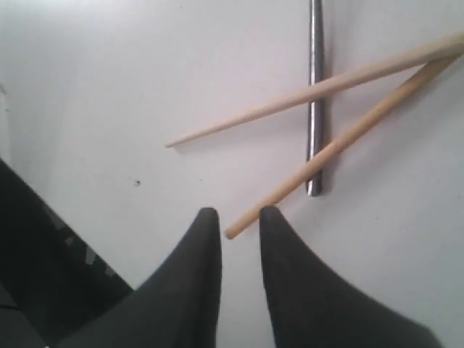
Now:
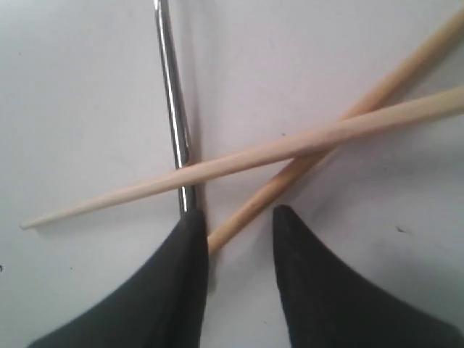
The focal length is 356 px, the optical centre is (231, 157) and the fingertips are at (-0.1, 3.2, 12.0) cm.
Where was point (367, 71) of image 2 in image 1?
out of view
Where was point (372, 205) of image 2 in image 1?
out of view
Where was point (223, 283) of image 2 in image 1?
[339, 185]
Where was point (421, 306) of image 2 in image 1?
out of view
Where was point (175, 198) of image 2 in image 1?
[304, 113]
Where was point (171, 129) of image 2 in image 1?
[309, 51]
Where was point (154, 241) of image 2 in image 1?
[272, 160]
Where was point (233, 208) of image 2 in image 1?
[355, 119]
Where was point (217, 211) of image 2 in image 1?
[341, 123]
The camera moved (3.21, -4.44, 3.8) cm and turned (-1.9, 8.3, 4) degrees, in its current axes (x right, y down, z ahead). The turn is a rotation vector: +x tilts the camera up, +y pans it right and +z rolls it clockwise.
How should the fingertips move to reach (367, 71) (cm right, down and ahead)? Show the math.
Same point in image 1: out of view, so can't triangulate
Estimated depth ≈ 12.2 cm
Right of the camera = (x - centre x) × depth / focal length = (367 - 231) × 12.2 / 356 = 4.7 cm
Down from the camera = (y - centre y) × depth / focal length = (71 - 157) × 12.2 / 356 = -2.9 cm
Offset = (right, down, depth) - fingertips = (4.7, -2.9, 12.2) - (-0.1, 3.2, 12.0) = (4.8, -6.1, 0.2) cm
If I closed now, would that point be between the fingertips? no
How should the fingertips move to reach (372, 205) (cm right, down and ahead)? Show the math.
Same point in image 1: out of view, so can't triangulate
Estimated depth ≈ 12.5 cm
Right of the camera = (x - centre x) × depth / focal length = (372 - 231) × 12.5 / 356 = 5.0 cm
Down from the camera = (y - centre y) × depth / focal length = (205 - 157) × 12.5 / 356 = 1.7 cm
Offset = (right, down, depth) - fingertips = (5.0, 1.7, 12.5) - (-0.1, 3.2, 12.0) = (5.1, -1.5, 0.5) cm
If I closed now, would that point be between the fingertips? maybe
